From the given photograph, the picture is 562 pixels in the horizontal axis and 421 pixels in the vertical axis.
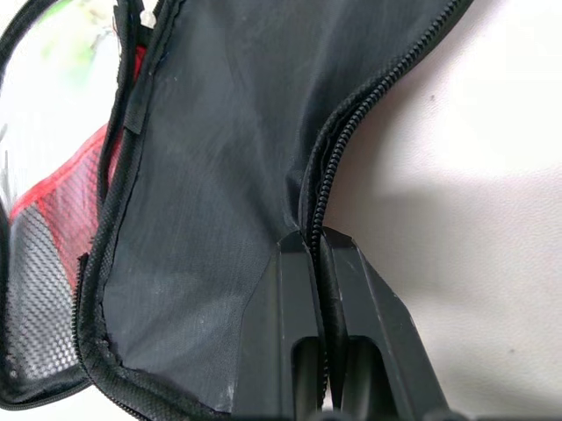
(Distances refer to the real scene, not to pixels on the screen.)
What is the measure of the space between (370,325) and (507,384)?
5.7cm

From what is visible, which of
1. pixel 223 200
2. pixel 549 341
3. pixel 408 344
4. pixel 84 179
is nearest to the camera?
pixel 408 344

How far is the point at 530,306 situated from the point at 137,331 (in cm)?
12.6

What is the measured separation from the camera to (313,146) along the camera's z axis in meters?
0.100

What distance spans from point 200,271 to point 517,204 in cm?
9.9

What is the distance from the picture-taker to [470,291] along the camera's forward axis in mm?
96

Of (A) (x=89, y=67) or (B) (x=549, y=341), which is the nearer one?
(B) (x=549, y=341)

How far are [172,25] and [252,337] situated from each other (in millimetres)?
171

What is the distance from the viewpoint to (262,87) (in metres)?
0.130

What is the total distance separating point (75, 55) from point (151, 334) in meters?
0.179

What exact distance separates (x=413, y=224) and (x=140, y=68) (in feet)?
0.479

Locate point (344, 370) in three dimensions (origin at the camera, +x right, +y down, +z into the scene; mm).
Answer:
(12, 30, 63)

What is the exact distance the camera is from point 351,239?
0.266ft

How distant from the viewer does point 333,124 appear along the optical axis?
94 mm

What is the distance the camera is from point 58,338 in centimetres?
16.0

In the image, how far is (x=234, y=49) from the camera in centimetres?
14.7

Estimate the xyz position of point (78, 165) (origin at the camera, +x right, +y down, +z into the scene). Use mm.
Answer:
(-101, -23, 173)

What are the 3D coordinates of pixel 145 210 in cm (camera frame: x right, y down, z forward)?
(-5.6, 0.0, 14.5)

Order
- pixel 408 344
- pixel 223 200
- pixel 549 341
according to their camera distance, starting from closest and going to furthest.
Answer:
pixel 408 344
pixel 549 341
pixel 223 200

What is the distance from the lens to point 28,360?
0.538 ft

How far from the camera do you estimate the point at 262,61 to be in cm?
13.5

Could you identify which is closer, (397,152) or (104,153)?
(397,152)

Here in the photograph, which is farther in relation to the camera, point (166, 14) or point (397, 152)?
point (166, 14)
